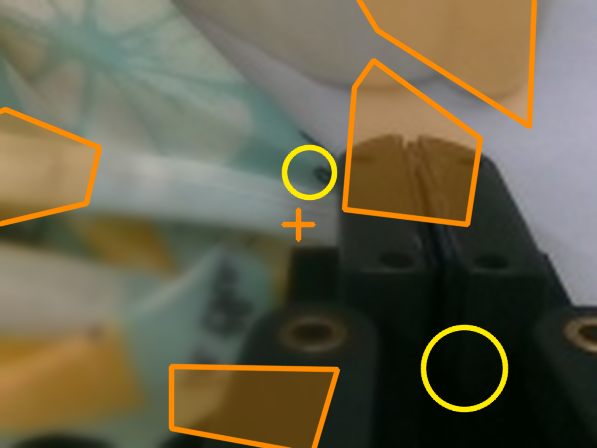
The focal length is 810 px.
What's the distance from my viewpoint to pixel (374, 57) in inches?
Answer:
4.8in
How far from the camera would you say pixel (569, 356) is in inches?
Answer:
2.6in
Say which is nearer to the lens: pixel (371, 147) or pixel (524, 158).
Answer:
Pixel (371, 147)
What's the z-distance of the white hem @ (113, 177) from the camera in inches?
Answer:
3.9in
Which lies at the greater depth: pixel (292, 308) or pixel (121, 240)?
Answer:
Pixel (121, 240)
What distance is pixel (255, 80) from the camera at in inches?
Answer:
5.3in
